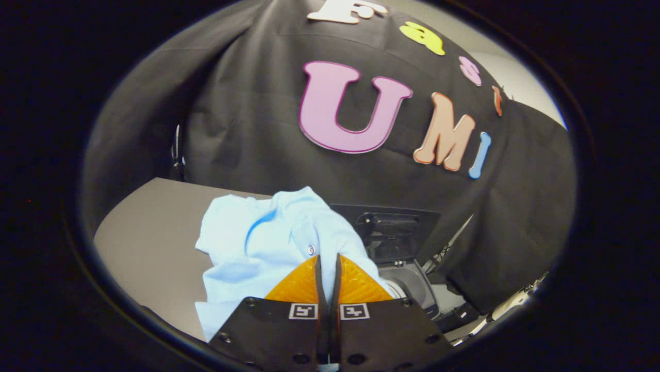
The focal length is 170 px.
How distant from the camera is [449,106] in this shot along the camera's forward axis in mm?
409

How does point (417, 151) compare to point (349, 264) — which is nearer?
point (349, 264)

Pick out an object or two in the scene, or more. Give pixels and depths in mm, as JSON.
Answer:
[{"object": "washing machine", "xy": [408, 279], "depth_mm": 455}]

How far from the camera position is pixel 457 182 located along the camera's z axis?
0.623 metres

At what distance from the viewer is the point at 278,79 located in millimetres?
347

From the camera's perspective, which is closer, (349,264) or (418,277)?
(349,264)

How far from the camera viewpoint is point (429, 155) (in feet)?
1.660

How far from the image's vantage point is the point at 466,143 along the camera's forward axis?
522 mm

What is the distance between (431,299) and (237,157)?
0.773m

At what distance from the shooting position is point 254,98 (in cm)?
36.5

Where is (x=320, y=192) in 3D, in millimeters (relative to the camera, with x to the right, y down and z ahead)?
(-42, -3, 553)

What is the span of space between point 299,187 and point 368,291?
18.82 inches

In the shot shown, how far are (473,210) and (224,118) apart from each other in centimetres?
127.1

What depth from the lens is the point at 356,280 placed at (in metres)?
0.097

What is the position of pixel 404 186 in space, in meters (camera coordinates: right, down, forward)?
(0.260, -0.027, 0.583)

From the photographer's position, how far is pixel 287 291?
0.082 meters

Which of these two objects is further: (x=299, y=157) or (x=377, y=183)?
(x=377, y=183)

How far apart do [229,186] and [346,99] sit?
477 millimetres
